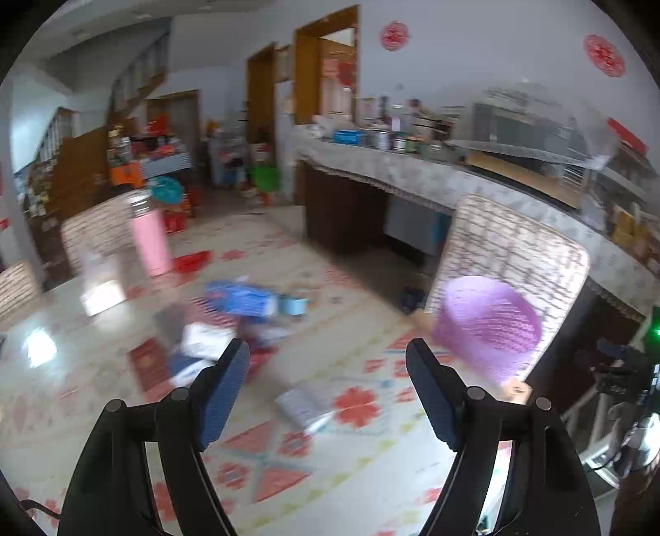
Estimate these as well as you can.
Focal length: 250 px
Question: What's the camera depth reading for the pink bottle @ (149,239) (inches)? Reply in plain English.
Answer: Depth: 16.7 in.

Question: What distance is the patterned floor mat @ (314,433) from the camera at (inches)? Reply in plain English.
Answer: 9.4 in, roughly.

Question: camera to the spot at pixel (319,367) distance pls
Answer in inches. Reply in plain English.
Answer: Somewhere near 12.3 in.

